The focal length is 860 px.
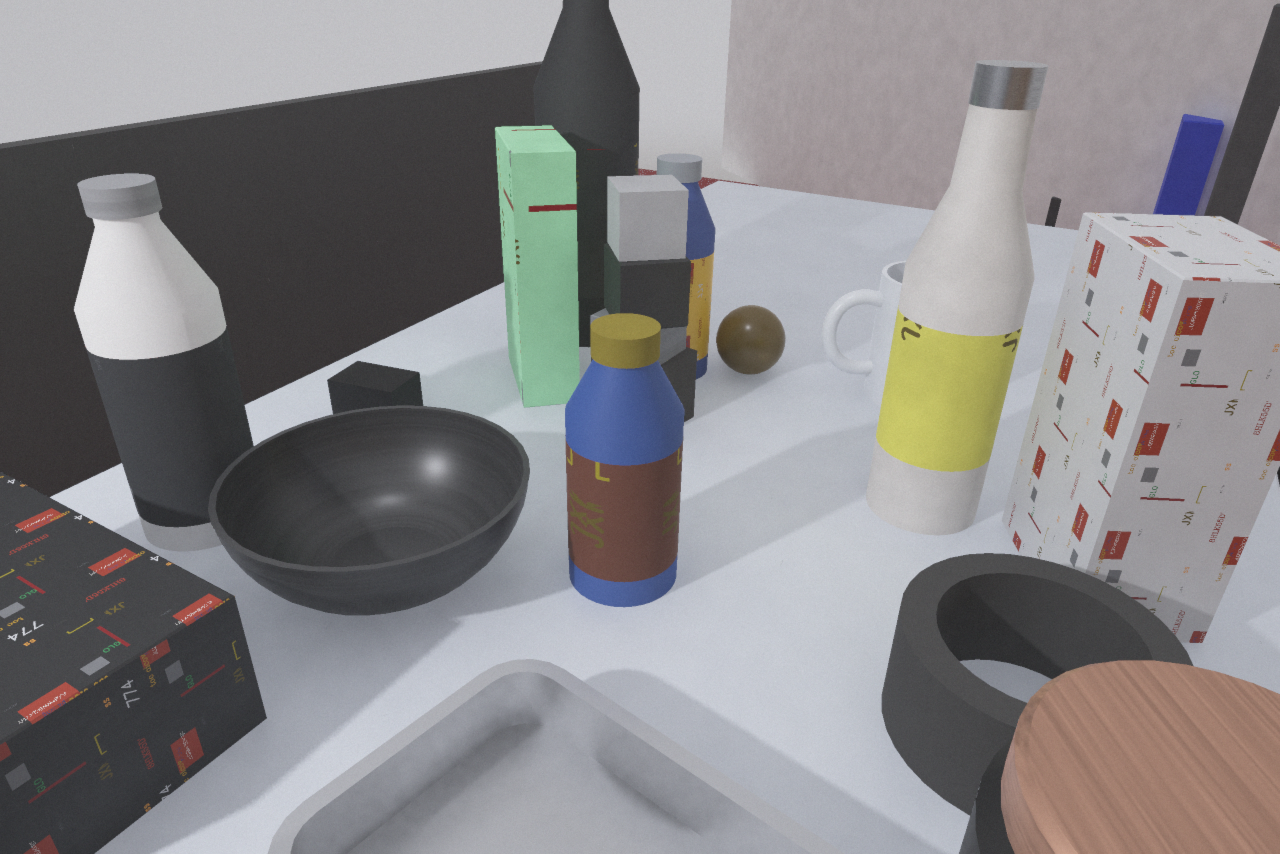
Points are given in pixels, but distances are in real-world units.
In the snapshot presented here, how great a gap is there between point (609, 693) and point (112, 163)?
0.655m

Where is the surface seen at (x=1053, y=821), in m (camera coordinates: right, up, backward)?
(0.066, -0.063, -0.137)

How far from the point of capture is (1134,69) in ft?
8.422

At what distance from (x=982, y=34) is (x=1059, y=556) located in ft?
10.610

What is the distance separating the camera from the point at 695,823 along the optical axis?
0.298 m

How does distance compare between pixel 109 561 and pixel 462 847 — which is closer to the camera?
pixel 462 847

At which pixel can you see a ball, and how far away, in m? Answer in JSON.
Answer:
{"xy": [750, 339], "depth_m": 0.604}

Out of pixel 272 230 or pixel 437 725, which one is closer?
pixel 437 725

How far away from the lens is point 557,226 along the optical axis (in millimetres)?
530

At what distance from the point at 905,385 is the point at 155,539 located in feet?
1.273

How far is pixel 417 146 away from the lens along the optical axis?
103.4 cm

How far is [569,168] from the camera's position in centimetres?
51.5

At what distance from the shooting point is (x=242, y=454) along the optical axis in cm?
42.0

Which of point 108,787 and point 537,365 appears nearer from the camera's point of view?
point 108,787

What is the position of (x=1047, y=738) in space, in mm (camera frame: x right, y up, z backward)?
(71, -55, -151)

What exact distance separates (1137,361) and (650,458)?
0.651 ft

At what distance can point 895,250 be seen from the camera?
914 mm

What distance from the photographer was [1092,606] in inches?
13.64
